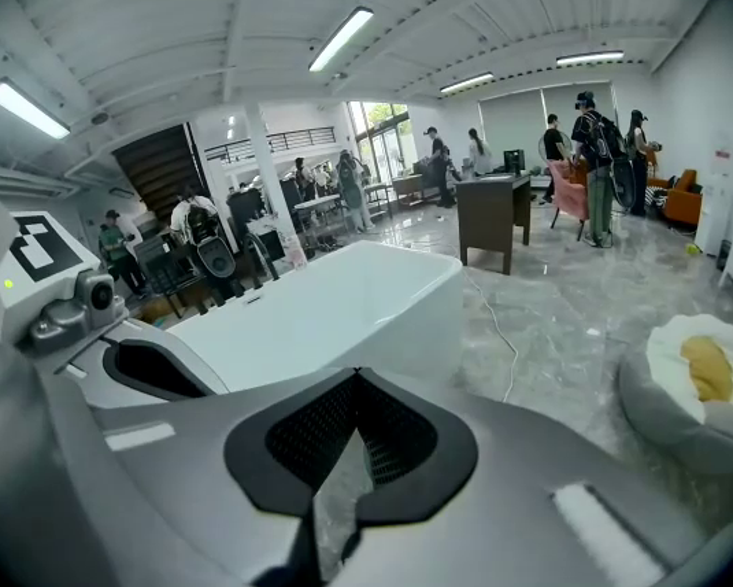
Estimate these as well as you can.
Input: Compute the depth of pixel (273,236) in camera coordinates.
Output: 2673 millimetres
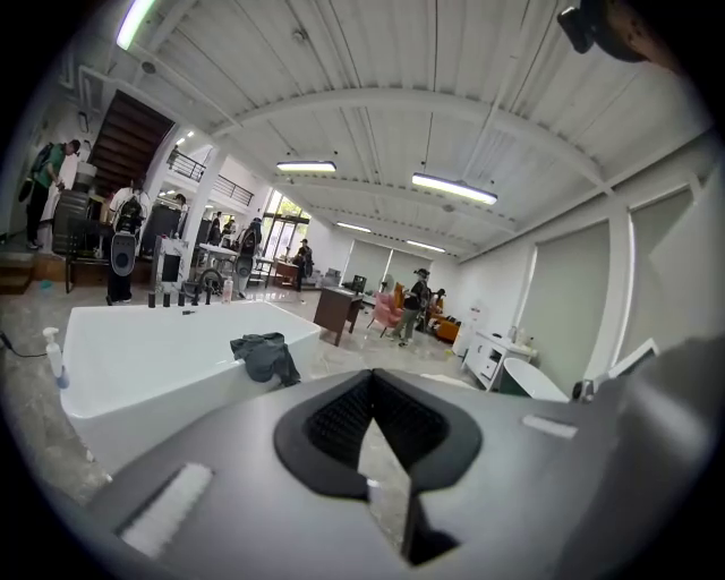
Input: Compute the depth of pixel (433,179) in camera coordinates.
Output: 1871 millimetres
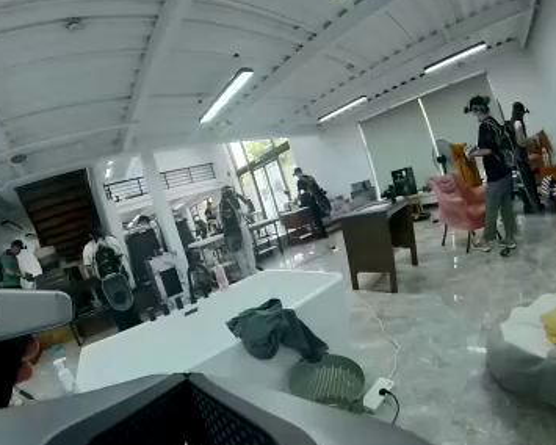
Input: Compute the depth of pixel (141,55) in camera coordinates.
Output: 1862 millimetres
